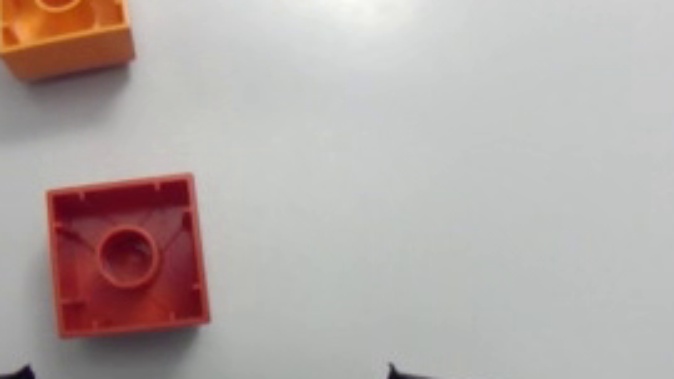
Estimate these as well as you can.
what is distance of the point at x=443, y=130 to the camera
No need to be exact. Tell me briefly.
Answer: The point at x=443, y=130 has a depth from the camera of 16 cm.
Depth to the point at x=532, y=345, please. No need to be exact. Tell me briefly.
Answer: From where the picture was taken, the point at x=532, y=345 is about 15 cm away.
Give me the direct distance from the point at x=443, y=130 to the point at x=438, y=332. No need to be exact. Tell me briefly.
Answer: The estimated distance from the point at x=438, y=332 to the point at x=443, y=130 is 5 cm.
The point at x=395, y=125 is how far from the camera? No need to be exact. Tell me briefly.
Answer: The z-distance from the camera to the point at x=395, y=125 is 15 cm.
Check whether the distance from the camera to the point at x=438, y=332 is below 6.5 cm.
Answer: no
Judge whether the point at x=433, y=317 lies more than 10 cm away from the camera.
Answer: yes
